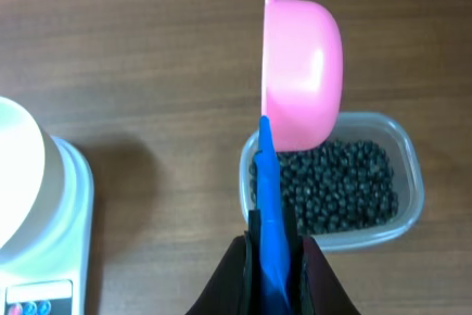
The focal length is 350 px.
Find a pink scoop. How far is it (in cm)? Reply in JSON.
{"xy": [303, 48], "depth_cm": 13.0}
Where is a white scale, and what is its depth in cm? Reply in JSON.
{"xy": [27, 285], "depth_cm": 34.1}
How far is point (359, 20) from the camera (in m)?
0.468
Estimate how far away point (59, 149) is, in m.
0.373
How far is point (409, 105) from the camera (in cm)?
41.7
